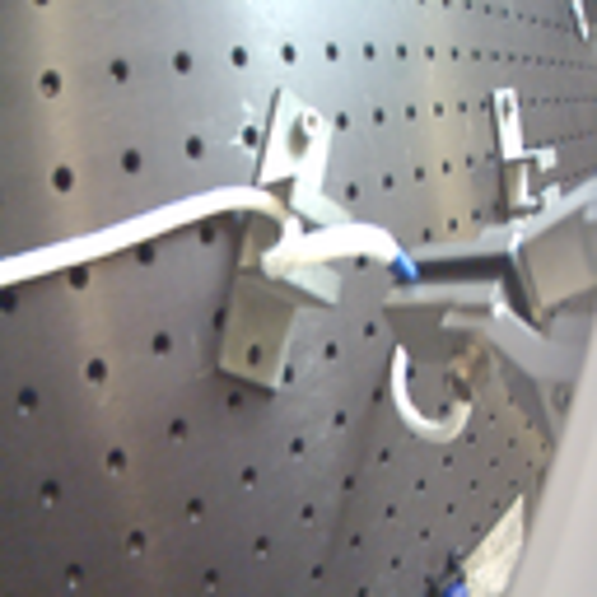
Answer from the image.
Q: Report the depth value at the point at (184, 235). Answer in millimeters. Roughly is fine. Don't use digits.
A: one hundred seventy-four millimetres
Q: So how far away from us is the point at (72, 352) in this picture in millimeters? Roughly is fine. Don't use digits.
A: one hundred fifty millimetres
Q: How far does the point at (95, 356) lie from the point of view of this shot in millimeters? Roughly is fine. Don't use digits.
A: one hundred fifty-five millimetres
Q: Report the depth value at the point at (160, 557). Answer in millimeters. Roughly is fine. Don't use digits.
A: one hundred sixty-nine millimetres
